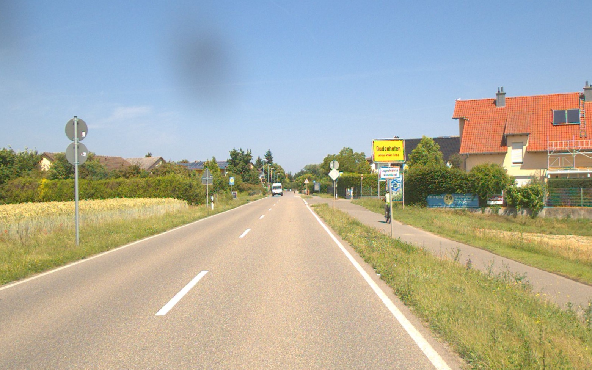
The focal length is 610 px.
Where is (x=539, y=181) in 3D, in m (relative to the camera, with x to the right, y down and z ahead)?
(17.90, -0.26, 44.48)

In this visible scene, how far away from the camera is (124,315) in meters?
7.68

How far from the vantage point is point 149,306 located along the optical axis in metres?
8.18

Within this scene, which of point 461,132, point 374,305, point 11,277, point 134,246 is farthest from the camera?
point 461,132

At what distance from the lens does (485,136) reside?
2192 inches

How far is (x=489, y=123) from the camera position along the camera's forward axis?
187ft

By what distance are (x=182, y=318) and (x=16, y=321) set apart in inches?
81.6

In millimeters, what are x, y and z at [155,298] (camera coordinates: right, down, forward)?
(-2018, 1551, 8861)

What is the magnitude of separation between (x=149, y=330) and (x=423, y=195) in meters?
41.8

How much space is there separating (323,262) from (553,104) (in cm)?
5020

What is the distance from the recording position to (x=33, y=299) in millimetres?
9262

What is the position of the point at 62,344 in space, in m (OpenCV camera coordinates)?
(-2.37, 1.54, 6.28)

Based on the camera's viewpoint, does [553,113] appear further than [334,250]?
Yes

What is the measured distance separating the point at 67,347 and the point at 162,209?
98.8 feet

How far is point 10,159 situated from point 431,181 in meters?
45.5

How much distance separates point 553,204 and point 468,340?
1635 inches

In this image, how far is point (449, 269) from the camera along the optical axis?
11135 mm

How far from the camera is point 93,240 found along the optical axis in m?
19.0

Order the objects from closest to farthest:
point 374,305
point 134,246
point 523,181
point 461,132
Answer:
point 374,305 < point 134,246 < point 523,181 < point 461,132

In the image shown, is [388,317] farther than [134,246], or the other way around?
[134,246]

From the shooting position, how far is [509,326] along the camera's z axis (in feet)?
21.7

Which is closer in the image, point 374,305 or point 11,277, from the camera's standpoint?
point 374,305

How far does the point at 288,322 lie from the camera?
7.23 meters
